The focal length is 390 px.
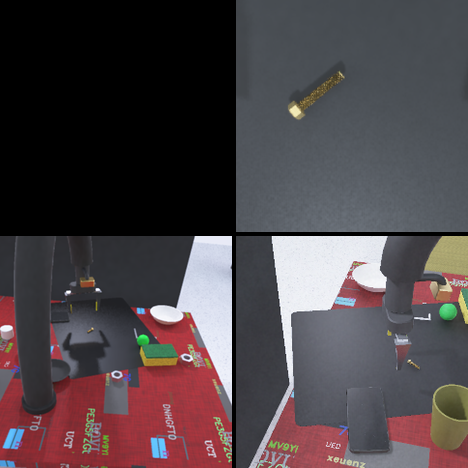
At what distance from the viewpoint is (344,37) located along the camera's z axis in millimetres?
189

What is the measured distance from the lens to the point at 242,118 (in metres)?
0.195

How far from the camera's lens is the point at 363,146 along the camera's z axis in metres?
0.196

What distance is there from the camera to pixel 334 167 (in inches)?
7.79
